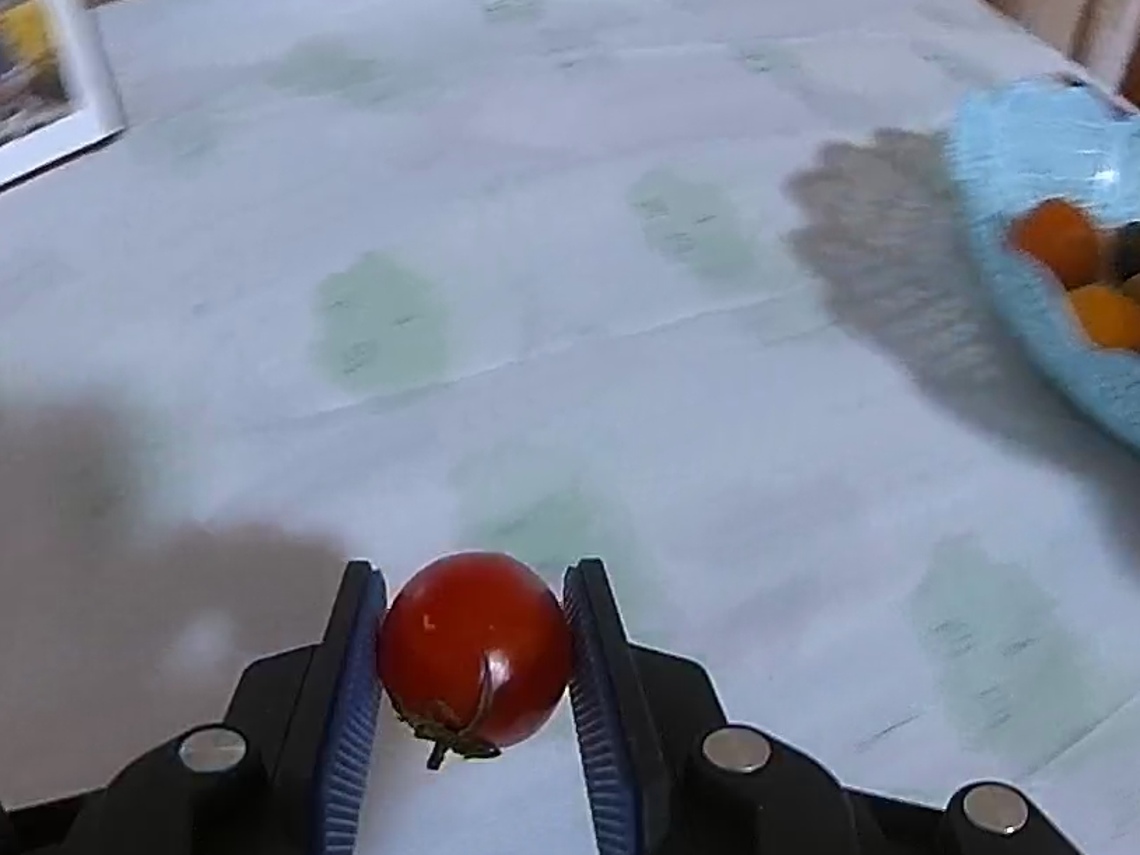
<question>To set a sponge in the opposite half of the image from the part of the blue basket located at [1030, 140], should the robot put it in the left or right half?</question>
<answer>left</answer>
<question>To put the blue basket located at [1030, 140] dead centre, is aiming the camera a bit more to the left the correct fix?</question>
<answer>no</answer>
